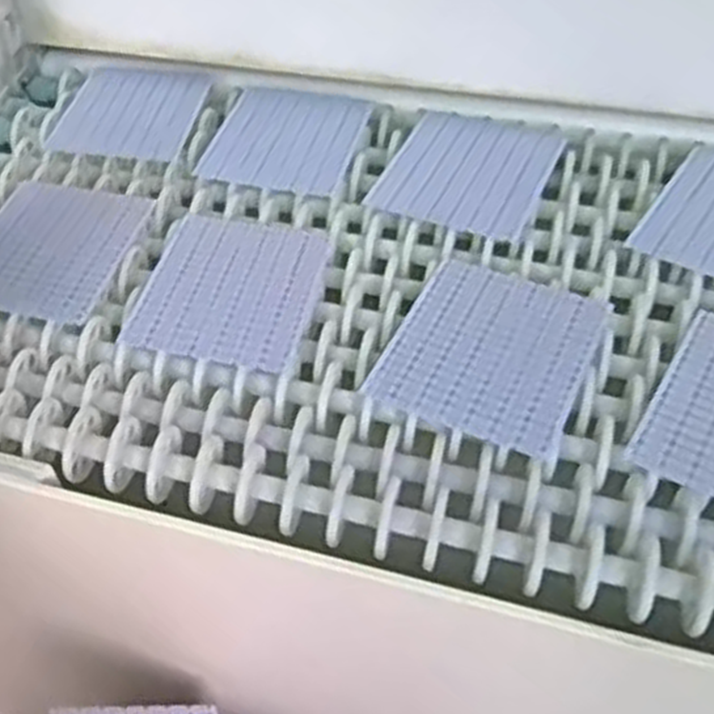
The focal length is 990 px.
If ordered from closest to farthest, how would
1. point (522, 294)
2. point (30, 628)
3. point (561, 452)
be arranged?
point (561, 452) < point (522, 294) < point (30, 628)

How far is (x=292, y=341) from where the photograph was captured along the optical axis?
0.572m

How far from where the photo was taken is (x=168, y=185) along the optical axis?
68.7 cm

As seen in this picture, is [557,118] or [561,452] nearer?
[561,452]

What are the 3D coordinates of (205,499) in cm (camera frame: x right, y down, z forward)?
(-8.1, 7.5, 51.9)

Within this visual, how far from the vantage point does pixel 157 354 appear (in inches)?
22.25

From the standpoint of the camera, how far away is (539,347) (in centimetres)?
58.0

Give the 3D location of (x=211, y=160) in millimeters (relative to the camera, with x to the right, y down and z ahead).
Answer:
(-106, -142, 708)

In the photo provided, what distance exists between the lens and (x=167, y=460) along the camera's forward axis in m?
0.521

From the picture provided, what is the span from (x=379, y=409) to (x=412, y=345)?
0.150ft

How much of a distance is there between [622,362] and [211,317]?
0.234m

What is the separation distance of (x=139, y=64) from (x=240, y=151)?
0.514 ft

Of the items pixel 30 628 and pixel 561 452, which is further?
pixel 30 628

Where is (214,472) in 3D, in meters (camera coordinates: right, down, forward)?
(-0.076, 0.060, 0.518)

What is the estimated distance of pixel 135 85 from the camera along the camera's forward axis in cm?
77.9

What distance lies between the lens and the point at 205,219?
658mm

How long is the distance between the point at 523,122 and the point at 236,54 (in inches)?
8.81

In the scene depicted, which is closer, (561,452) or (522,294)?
(561,452)

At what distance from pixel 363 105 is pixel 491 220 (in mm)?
165

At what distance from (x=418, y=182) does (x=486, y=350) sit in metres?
0.168

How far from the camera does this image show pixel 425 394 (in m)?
0.548

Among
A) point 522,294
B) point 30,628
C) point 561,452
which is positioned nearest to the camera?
point 561,452

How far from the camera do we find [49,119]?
0.740 metres
